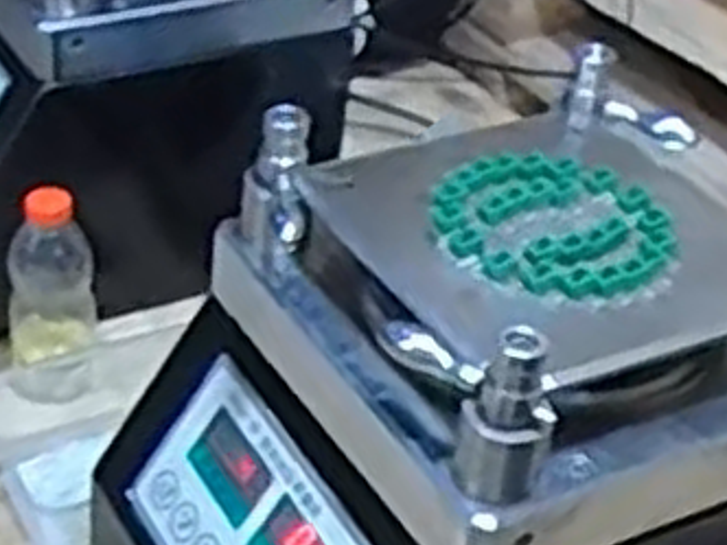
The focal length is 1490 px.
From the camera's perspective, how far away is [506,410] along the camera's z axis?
54.9cm

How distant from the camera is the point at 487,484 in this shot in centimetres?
56.2

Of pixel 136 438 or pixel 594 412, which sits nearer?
pixel 594 412

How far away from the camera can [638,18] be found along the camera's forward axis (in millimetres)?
1290

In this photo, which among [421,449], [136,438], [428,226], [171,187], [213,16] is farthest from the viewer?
[171,187]

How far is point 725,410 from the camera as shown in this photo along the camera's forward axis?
0.626 meters

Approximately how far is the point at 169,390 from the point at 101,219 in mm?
321

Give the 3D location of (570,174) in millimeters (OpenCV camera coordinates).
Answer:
(94, -45, 683)

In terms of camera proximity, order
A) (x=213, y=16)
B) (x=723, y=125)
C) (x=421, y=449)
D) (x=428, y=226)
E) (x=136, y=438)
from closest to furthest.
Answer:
(x=421, y=449)
(x=428, y=226)
(x=136, y=438)
(x=213, y=16)
(x=723, y=125)

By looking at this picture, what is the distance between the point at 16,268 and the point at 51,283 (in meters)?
0.052

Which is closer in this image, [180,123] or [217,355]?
[217,355]

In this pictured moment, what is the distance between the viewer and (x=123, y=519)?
0.727 metres

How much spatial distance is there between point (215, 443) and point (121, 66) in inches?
11.42

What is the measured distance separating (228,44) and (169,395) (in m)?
0.291

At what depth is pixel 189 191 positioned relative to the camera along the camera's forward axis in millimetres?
1023

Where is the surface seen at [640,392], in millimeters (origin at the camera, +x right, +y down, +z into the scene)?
(111, 48, 612)

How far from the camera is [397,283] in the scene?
25.01 inches

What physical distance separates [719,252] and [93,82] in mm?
407

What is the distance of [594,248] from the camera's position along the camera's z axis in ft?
2.078

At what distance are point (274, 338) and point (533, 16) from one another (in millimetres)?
914

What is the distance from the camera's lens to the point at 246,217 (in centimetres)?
68.0

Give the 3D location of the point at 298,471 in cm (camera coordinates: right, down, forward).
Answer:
(-2.8, 8.6, 65.0)
